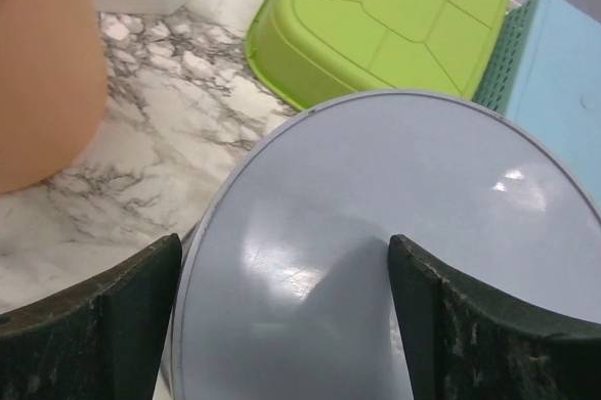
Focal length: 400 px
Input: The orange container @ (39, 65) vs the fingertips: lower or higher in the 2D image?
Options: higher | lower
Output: higher
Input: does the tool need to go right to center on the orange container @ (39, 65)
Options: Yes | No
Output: No
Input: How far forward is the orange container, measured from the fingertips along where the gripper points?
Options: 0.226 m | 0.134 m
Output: 0.134 m
